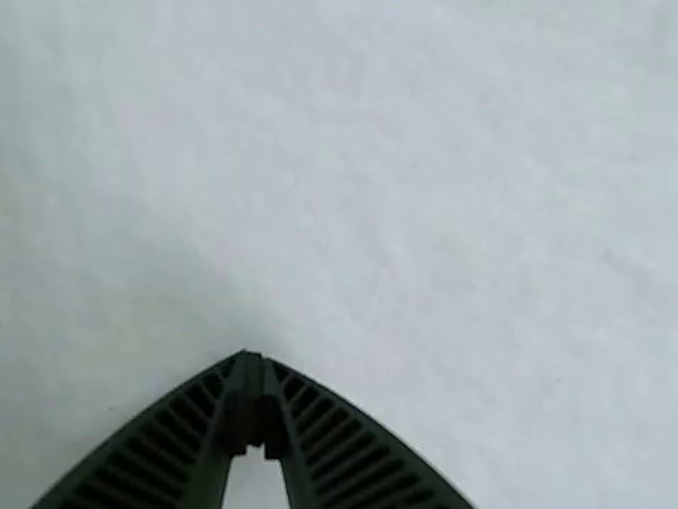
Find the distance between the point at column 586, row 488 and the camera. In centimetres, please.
12.4cm
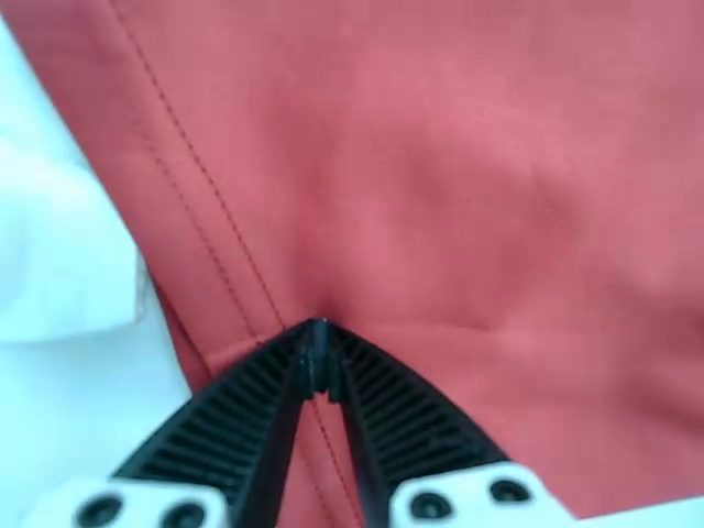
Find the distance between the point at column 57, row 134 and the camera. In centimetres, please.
10.4cm
